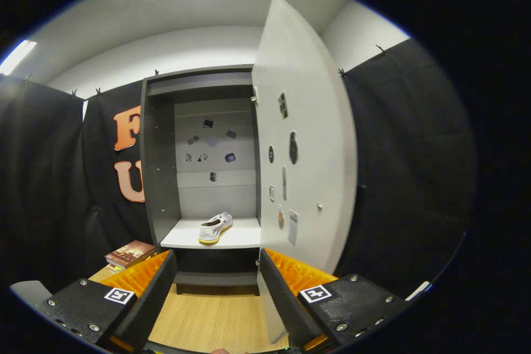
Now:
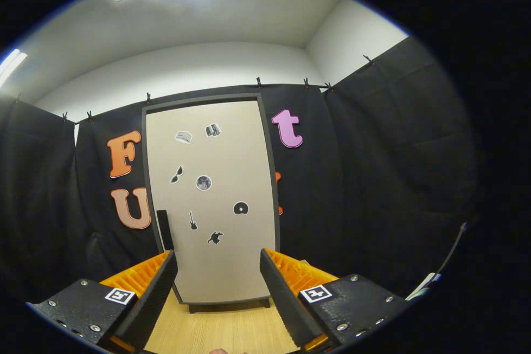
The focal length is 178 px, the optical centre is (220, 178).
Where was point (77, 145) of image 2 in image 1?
[85, 120]
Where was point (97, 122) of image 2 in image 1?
[106, 97]
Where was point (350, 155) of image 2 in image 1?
[365, 140]
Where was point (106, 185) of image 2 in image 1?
[110, 157]
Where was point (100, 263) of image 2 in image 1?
[98, 238]
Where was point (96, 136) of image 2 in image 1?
[104, 111]
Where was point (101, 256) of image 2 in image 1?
[100, 230]
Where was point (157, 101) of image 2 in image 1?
[166, 76]
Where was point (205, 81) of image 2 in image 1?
[217, 58]
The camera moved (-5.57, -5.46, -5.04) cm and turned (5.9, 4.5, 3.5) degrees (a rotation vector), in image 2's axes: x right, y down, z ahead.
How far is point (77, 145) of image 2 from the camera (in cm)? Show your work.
Same point in image 1: (85, 120)
Lens distortion: too large to triangulate
Depth by eye ≈ 100.4 cm
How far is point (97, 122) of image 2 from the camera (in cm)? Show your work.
Same point in image 1: (106, 97)
Lens distortion: too large to triangulate
Depth by eye ≈ 105.1 cm
